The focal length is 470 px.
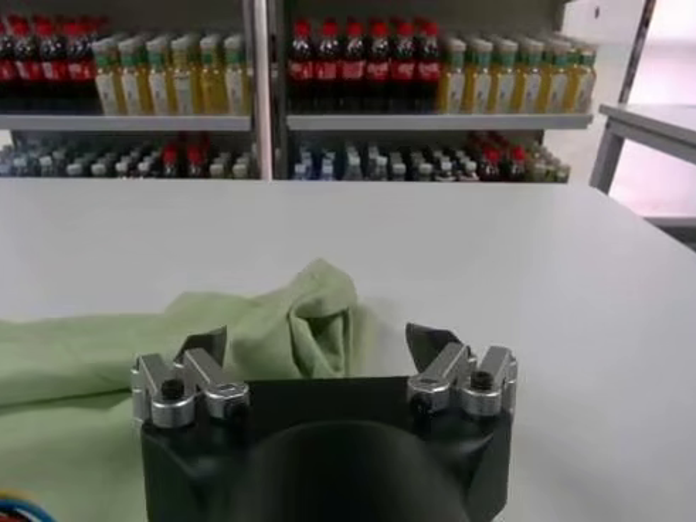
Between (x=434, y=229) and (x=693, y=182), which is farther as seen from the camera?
(x=693, y=182)

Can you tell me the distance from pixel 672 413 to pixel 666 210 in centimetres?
236.2

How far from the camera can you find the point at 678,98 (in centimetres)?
198.8

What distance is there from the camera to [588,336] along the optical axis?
0.337 meters

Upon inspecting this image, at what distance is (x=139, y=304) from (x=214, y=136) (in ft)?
4.334

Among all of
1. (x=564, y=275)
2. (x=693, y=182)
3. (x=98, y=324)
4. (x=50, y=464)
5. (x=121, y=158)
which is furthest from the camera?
(x=693, y=182)

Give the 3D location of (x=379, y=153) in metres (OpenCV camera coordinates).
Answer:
(0.101, -0.352, 1.563)

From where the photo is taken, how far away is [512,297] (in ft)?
1.248

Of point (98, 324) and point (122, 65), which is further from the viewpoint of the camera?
point (122, 65)

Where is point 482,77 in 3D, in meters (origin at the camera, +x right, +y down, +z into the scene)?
(0.374, -0.511, 1.328)

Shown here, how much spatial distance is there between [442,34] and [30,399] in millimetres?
1587

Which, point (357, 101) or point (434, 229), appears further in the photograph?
point (357, 101)

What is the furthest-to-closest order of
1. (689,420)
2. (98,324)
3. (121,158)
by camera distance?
(121,158) → (98,324) → (689,420)

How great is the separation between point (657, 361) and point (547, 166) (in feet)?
4.187

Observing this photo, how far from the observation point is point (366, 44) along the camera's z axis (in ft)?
4.308

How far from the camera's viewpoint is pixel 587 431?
0.259m

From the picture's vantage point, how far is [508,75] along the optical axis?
1.330 meters

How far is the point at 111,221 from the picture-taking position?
1.590ft

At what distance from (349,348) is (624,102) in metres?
1.296

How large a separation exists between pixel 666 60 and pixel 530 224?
6.276 feet

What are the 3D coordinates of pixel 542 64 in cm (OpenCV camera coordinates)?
(54.0, -54.6, 133.3)

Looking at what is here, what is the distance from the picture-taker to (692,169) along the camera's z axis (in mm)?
2141

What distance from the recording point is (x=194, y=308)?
33.4 centimetres
